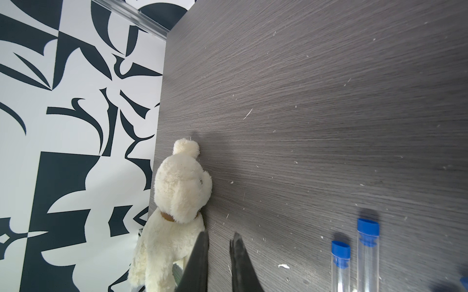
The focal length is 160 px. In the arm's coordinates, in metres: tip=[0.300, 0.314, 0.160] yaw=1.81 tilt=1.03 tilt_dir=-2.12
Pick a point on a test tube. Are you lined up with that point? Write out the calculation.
Test tube: pixel (368, 227)
Where the gripper would land if lowered vertically: (226, 240)
Offset right in the picture ≈ 0.041 m
Offset up in the picture ≈ -0.006 m (measured parallel to the ground, though from here the point appears above the landing spot)
Picture right, in the arm's axes = (cos(yaw), sin(yaw)) = (cos(1.81), sin(1.81)) = (-0.237, 0.972)
Picture up, in the arm's axes = (-sin(yaw), cos(yaw)) = (-0.972, -0.237)
Move = offset right · picture right + offset up · picture up = 0.041 · (-0.237, 0.972) + (-0.006) · (-0.972, -0.237) = (-0.004, 0.041) m
Goal = tip + move = (0.300, 0.314) + (-0.004, 0.041) = (0.296, 0.355) m
Distance to move = √((-0.004)² + 0.041²) = 0.041 m
Lined up (within 0.02 m)? 0.041 ≥ 0.02, so no
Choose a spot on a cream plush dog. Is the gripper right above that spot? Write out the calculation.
Cream plush dog: pixel (174, 225)
Where the gripper would land if lowered vertically: (226, 240)
Offset right in the picture ≈ -0.213 m
Offset up in the picture ≈ -0.040 m (measured parallel to the ground, though from here the point appears above the landing spot)
Picture right, in the arm's axes = (cos(yaw), sin(yaw)) = (cos(1.81), sin(1.81)) = (-0.237, 0.972)
Picture up, in the arm's axes = (-sin(yaw), cos(yaw)) = (-0.972, -0.237)
Move = offset right · picture right + offset up · picture up = -0.213 · (-0.237, 0.972) + (-0.040) · (-0.972, -0.237) = (0.089, -0.198) m
Goal = tip + move = (0.300, 0.314) + (0.089, -0.198) = (0.389, 0.116) m
Distance to move = √(0.089² + (-0.198)²) = 0.217 m
Lined up (within 0.02 m)? 0.217 ≥ 0.02, so no
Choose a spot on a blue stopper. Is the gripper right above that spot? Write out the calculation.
Blue stopper: pixel (340, 248)
Where the gripper would land if lowered vertically: (226, 240)
Offset right in the picture ≈ 0.017 m
Offset up in the picture ≈ -0.029 m
Picture right, in the arm's axes = (cos(yaw), sin(yaw)) = (cos(1.81), sin(1.81)) = (-0.237, 0.972)
Picture up, in the arm's axes = (-sin(yaw), cos(yaw)) = (-0.972, -0.237)
Move = offset right · picture right + offset up · picture up = 0.017 · (-0.237, 0.972) + (-0.029) · (-0.972, -0.237) = (0.024, 0.023) m
Goal = tip + move = (0.300, 0.314) + (0.024, 0.023) = (0.324, 0.337) m
Distance to move = √(0.024² + 0.023²) = 0.033 m
Lined up (within 0.02 m)? 0.033 ≥ 0.02, so no
